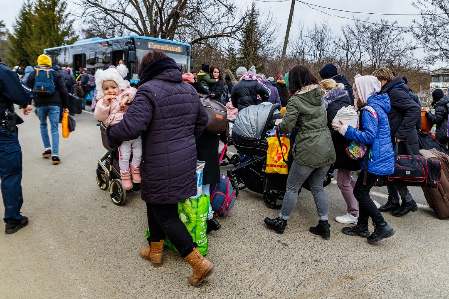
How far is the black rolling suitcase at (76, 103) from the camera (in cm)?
578.1
